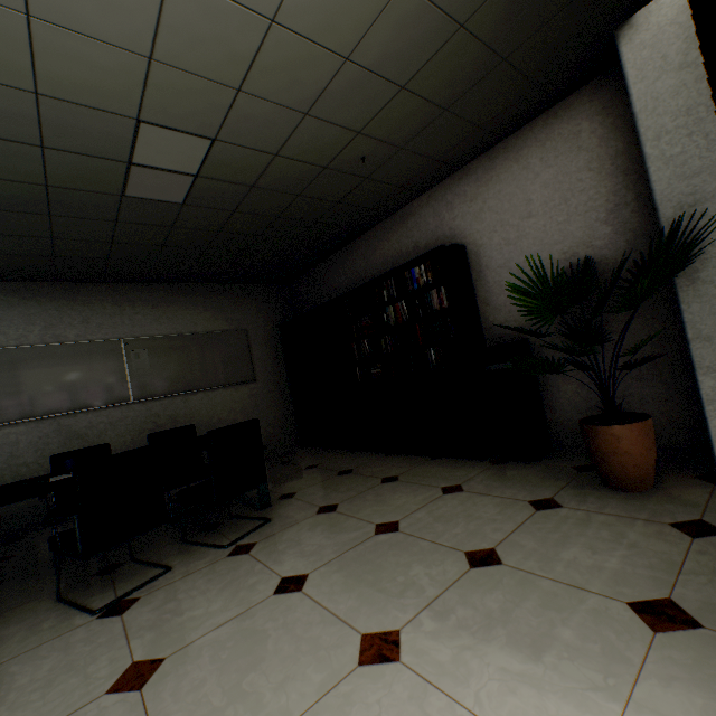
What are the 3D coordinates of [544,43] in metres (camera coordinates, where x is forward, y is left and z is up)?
(2.38, -1.24, 2.09)

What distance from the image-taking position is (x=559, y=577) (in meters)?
1.63

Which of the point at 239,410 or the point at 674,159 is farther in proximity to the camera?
the point at 239,410

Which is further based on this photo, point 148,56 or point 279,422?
point 279,422

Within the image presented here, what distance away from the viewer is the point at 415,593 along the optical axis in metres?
1.71

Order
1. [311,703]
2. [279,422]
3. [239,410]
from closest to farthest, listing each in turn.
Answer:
[311,703], [239,410], [279,422]

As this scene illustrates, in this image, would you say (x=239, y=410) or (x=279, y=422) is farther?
(x=279, y=422)

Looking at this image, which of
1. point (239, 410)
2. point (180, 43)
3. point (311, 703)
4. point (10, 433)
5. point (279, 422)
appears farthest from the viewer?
point (279, 422)

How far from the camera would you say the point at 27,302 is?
4465mm

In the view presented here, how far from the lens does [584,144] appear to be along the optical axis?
2.93 m

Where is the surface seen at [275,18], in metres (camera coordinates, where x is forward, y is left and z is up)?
(1.89, 0.43, 1.79)

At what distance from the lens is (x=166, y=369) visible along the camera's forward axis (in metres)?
5.29

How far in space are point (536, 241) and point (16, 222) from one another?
4715 mm

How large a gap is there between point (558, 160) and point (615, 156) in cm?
43

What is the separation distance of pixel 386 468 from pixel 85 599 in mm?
2664

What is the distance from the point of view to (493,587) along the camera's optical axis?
5.40ft

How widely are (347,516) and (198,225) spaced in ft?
11.0

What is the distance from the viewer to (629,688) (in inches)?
42.4

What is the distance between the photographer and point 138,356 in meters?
5.09

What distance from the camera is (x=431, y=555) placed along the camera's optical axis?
6.63 ft

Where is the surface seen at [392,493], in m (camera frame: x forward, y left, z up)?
(3.12, -0.30, -1.18)

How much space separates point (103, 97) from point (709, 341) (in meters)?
3.99

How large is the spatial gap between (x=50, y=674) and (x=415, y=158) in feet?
14.1
